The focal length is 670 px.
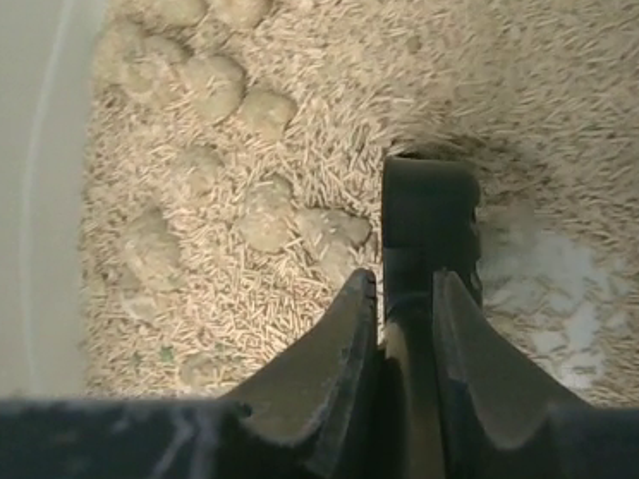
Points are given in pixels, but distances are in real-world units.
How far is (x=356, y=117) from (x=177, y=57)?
9.4 centimetres

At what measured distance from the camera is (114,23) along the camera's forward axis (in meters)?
0.33

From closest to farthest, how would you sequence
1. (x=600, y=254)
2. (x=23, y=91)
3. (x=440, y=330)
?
1. (x=440, y=330)
2. (x=600, y=254)
3. (x=23, y=91)

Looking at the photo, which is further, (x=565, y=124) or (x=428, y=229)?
(x=565, y=124)

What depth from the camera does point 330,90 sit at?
276 millimetres

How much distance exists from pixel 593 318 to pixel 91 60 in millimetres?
265

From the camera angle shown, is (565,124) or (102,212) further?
(102,212)

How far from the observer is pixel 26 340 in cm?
37.0

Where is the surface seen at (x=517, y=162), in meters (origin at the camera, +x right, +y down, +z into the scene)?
(0.075, -0.029, 0.244)

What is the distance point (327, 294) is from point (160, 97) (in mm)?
122

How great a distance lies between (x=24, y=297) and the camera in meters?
0.36

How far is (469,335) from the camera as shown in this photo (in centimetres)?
10.2

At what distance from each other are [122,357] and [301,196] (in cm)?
12.7

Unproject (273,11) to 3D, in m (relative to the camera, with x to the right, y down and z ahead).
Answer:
(-0.019, -0.099, 0.289)

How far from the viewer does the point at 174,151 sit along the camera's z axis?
31.4cm

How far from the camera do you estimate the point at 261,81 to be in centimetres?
29.1

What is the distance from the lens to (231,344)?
1.002ft

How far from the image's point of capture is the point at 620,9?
0.734 feet

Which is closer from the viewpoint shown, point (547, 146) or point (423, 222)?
point (423, 222)

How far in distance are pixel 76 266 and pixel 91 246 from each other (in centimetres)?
1.5

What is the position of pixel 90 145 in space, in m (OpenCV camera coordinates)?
(-0.111, -0.047, 0.344)

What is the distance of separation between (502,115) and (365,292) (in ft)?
0.47

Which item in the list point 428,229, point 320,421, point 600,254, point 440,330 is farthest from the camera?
point 600,254
